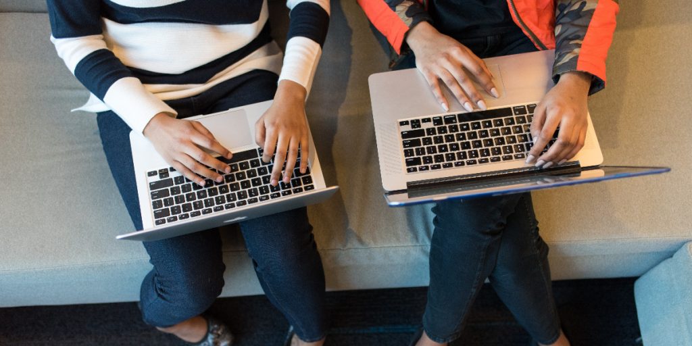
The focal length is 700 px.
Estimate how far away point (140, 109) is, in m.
1.083
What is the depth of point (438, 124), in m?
1.090
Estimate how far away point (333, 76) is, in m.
1.340
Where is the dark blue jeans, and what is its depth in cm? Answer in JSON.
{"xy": [203, 249], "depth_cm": 114.1}
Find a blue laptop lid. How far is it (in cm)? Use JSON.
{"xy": [513, 184], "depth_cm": 97.3}
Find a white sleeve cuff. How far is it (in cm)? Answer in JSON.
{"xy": [134, 103], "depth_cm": 108.5}
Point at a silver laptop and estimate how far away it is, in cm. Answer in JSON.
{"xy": [472, 138], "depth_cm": 107.4}
